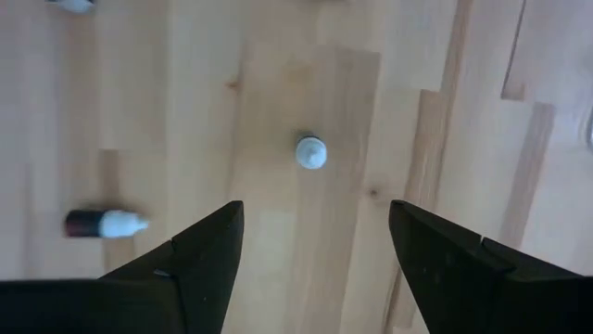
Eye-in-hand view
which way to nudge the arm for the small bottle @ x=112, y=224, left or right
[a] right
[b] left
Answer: b
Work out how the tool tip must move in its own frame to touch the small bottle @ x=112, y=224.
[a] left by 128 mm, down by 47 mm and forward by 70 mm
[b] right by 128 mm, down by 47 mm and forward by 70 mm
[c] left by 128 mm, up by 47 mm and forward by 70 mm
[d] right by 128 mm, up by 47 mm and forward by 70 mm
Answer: a
